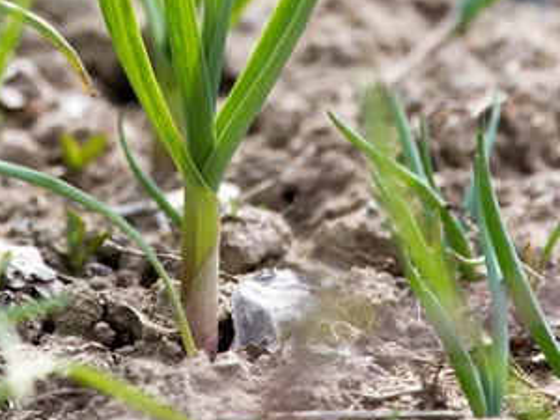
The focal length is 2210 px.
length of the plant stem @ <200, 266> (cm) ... 4.8
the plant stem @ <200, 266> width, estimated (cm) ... 1.0
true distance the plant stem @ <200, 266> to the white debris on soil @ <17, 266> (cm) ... 6.7
